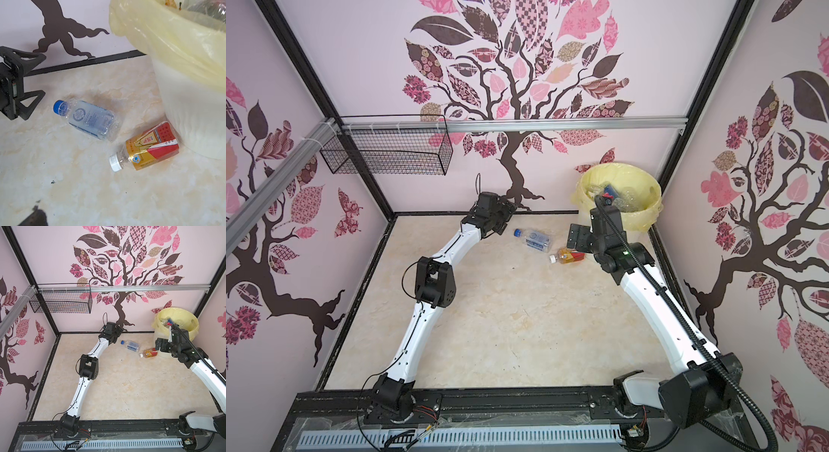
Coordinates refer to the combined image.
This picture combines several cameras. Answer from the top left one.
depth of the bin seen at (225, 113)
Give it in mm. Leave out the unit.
166

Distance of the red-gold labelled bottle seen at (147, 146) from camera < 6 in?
No.

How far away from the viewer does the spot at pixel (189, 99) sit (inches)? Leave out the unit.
7.4

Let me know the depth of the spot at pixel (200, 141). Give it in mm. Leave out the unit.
280

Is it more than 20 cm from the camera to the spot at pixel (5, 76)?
Yes.

